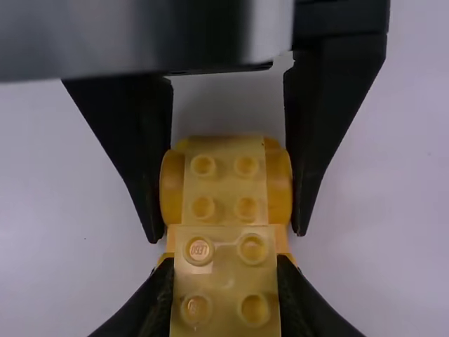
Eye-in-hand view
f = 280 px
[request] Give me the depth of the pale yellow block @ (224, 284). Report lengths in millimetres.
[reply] ~83 millimetres
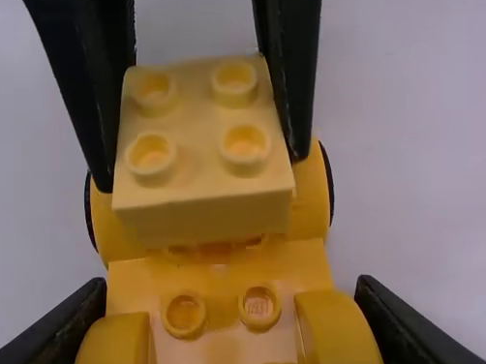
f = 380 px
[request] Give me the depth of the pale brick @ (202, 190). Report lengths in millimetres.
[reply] ~69 millimetres
